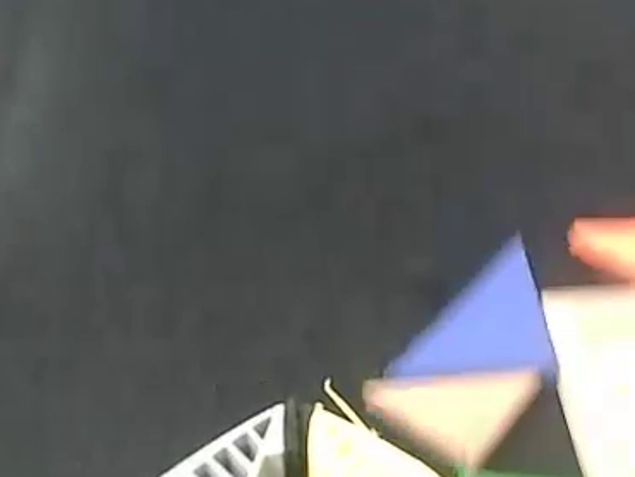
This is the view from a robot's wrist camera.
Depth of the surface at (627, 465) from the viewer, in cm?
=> 18.6 cm.
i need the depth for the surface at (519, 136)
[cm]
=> 27.4 cm.
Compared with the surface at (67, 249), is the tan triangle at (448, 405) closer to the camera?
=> Yes.
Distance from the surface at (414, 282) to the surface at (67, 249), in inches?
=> 4.3 in.
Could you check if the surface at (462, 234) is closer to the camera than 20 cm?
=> No.
